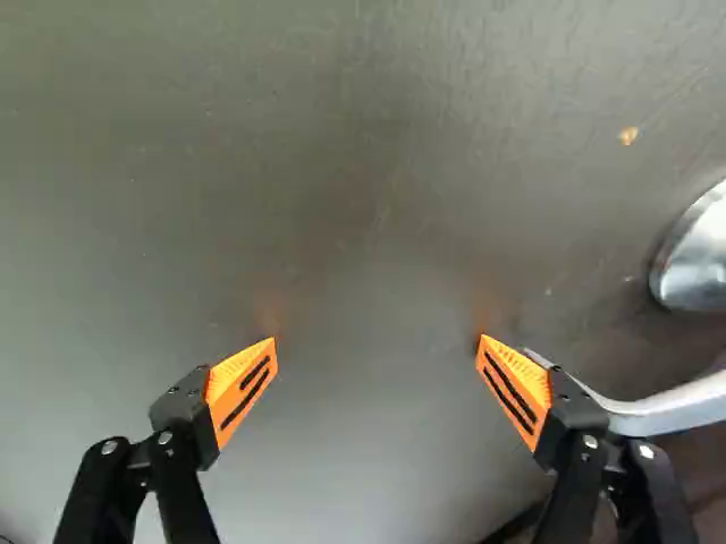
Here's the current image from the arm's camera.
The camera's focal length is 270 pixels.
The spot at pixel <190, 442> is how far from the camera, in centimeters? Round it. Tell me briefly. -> Measured from the camera, the spot at pixel <190, 442> is 11 centimeters away.
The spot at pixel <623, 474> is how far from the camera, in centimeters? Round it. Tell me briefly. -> Measured from the camera, the spot at pixel <623, 474> is 10 centimeters away.
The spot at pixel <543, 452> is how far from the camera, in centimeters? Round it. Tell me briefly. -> Measured from the camera, the spot at pixel <543, 452> is 12 centimeters away.
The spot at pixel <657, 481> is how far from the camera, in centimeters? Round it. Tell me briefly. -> Measured from the camera, the spot at pixel <657, 481> is 9 centimeters away.
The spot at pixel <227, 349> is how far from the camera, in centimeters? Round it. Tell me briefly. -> Measured from the camera, the spot at pixel <227, 349> is 16 centimeters away.
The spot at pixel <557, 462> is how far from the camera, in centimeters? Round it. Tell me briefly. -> Measured from the camera, the spot at pixel <557, 462> is 11 centimeters away.
